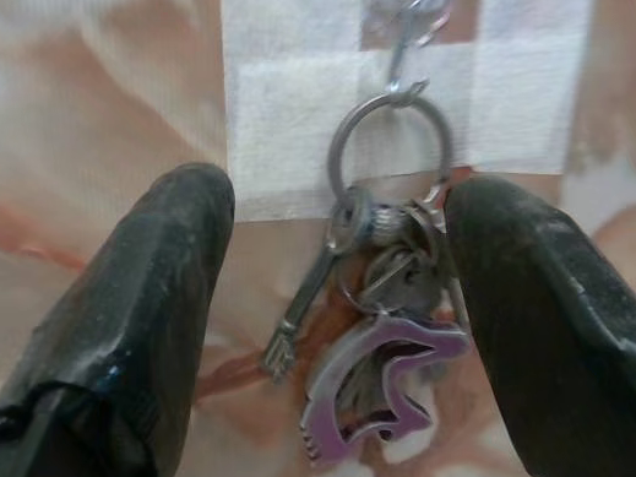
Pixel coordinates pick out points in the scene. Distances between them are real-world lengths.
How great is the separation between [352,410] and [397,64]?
0.332ft

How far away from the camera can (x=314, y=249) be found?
0.441ft

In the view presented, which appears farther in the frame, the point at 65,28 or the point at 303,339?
the point at 303,339

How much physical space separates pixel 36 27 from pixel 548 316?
0.363ft

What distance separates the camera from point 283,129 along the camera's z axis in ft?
0.398

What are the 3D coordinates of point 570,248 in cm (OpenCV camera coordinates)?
(3.5, 0.1, 6.9)

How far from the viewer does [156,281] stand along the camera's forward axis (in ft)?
0.205

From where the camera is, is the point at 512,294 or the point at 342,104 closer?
the point at 512,294

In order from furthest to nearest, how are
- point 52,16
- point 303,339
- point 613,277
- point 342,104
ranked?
point 303,339 → point 342,104 → point 52,16 → point 613,277

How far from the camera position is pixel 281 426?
156 mm

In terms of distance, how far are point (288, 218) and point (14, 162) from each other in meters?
0.065

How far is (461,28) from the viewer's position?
0.122 m

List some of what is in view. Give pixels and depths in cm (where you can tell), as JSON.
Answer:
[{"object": "key ring", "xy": [389, 135]}, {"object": "purple charm", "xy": [379, 386], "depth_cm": 15.1}]

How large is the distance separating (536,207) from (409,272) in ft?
0.197

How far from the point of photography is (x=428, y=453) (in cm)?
17.6

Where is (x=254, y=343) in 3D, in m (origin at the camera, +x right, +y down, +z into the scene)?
(-0.018, 0.030, 0.142)

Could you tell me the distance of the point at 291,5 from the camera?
0.363ft

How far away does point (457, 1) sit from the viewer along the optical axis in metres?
0.120
